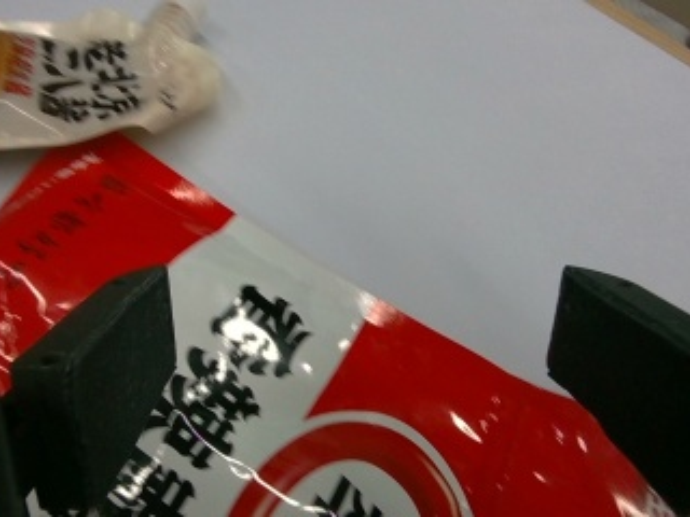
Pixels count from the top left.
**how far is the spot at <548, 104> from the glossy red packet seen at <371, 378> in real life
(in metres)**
0.200m

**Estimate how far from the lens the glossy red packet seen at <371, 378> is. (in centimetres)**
14.5cm

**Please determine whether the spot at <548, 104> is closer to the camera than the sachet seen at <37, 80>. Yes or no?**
no

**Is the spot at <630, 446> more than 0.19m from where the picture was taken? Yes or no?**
no

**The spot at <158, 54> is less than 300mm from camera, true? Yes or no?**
yes

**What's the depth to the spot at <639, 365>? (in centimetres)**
7.8cm

